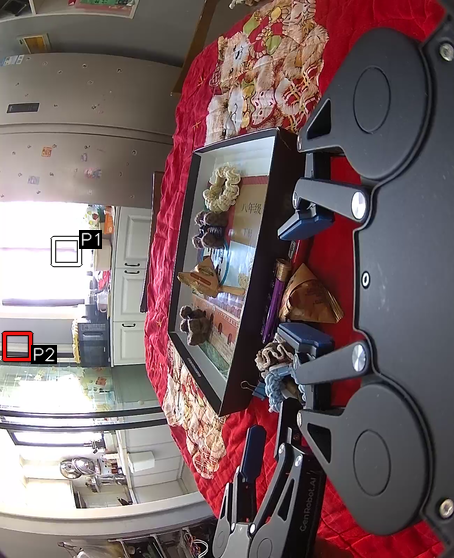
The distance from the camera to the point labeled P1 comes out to 199.9cm.
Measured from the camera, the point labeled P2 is 189.8cm away.
